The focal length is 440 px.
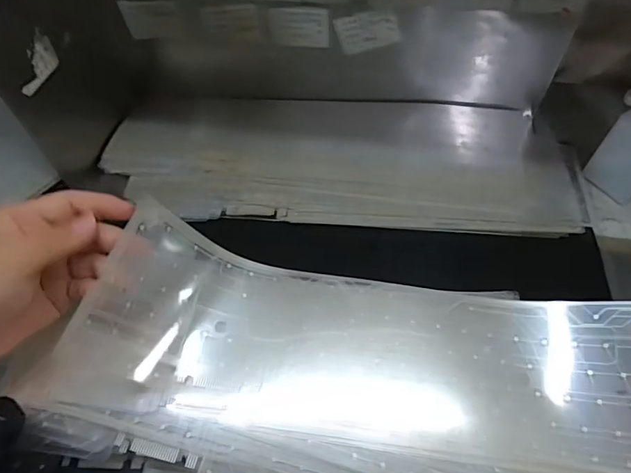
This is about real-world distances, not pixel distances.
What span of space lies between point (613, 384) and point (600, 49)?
48.4 cm

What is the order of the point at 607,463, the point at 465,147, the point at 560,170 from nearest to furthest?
the point at 607,463 → the point at 560,170 → the point at 465,147

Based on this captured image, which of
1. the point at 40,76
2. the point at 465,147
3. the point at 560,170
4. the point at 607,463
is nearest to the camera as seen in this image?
the point at 607,463

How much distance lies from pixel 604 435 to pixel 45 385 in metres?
0.38

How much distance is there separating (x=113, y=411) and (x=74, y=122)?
29.4 cm

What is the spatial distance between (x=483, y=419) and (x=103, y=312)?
0.26 meters

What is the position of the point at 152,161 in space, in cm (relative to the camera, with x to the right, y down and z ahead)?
(-17.5, -7.9, 49.0)

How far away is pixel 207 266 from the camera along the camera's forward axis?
337 millimetres

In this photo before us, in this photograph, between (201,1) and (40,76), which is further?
(201,1)

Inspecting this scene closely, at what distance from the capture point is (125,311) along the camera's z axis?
290mm

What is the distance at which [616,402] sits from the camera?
0.27 m

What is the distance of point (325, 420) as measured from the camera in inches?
11.10

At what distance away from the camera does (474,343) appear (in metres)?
0.31

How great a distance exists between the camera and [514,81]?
0.49 m

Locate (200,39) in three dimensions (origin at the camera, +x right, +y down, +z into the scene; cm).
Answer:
(-12.9, -21.9, 52.5)

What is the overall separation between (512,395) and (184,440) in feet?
0.73

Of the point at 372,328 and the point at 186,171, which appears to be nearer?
the point at 372,328

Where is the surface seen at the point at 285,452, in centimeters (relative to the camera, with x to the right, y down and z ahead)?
(-1.9, 14.1, 27.5)

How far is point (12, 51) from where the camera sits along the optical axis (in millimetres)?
372

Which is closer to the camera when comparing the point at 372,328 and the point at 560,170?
the point at 372,328

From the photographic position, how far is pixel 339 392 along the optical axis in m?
0.29

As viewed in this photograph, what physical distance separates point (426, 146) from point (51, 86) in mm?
437

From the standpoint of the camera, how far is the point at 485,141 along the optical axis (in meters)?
0.57
